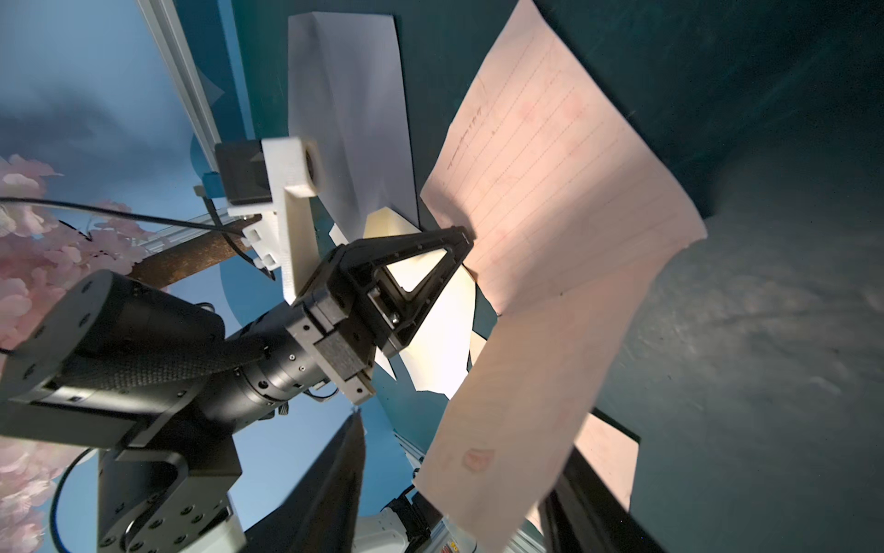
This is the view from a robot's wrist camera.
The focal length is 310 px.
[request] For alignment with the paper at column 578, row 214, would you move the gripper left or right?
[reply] right
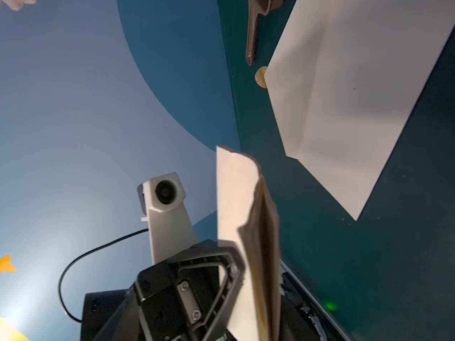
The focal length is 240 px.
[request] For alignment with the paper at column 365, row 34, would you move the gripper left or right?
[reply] right
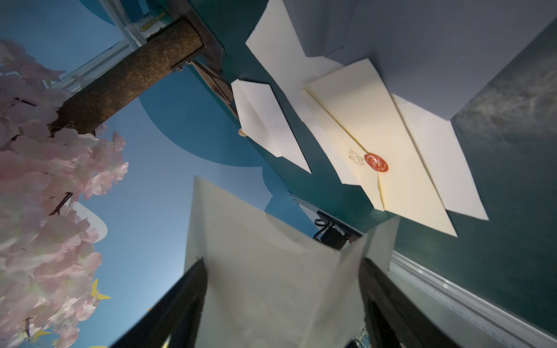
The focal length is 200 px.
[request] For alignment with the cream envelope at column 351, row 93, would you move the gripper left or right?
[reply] right
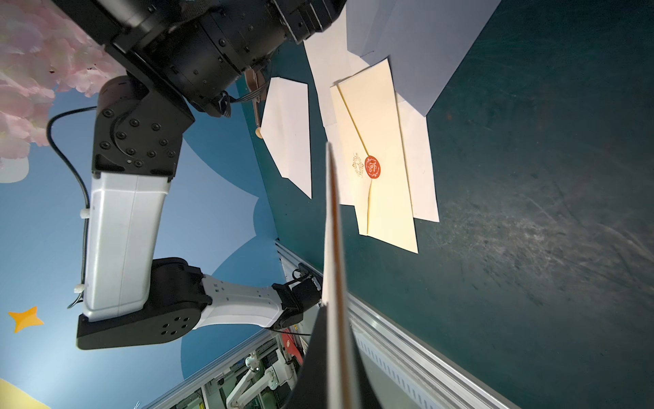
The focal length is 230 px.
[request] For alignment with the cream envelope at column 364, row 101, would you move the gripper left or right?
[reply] right
